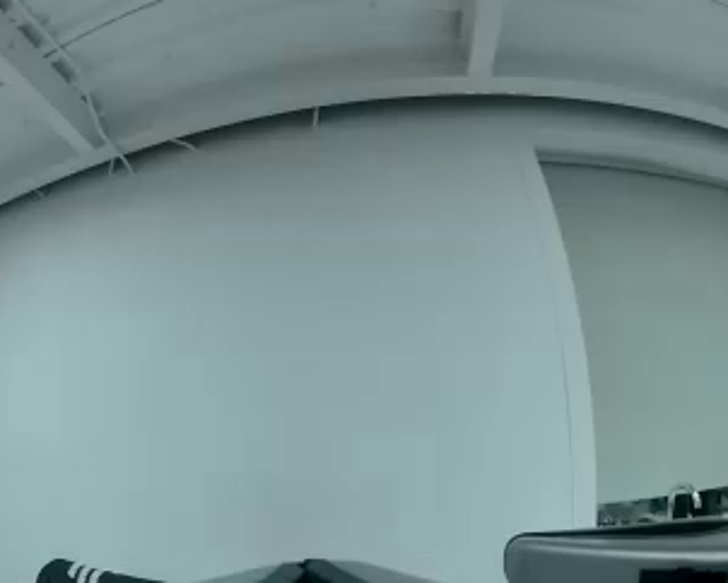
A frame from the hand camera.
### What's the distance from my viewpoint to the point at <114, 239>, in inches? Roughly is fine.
62 inches

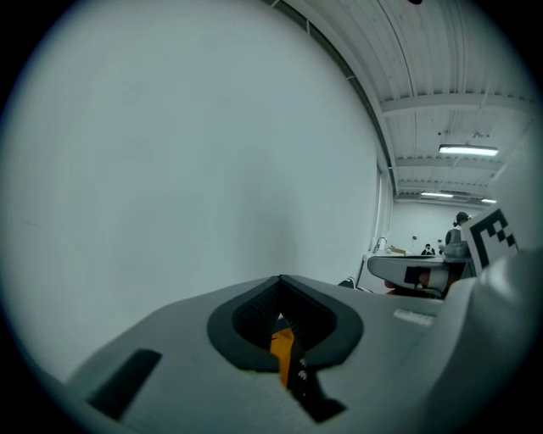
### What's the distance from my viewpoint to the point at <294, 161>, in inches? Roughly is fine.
18 inches

